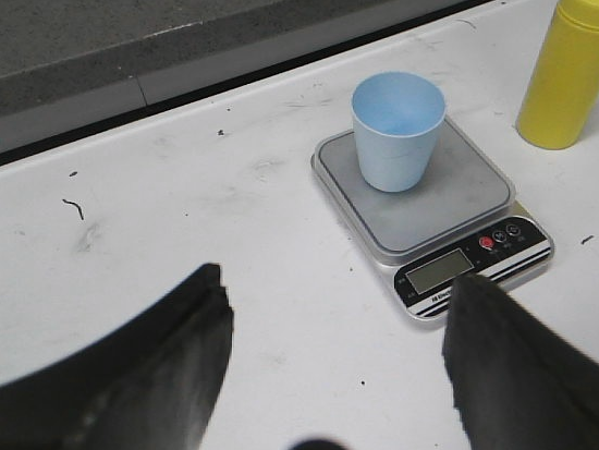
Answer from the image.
Quick one: in the image, is the bottle right of the cup or left of it?

Right.

Is the width of the cup greater than 4 cm?

Yes.

On the screen, which way vertically is the bottle from the cup? Up or down?

Up.

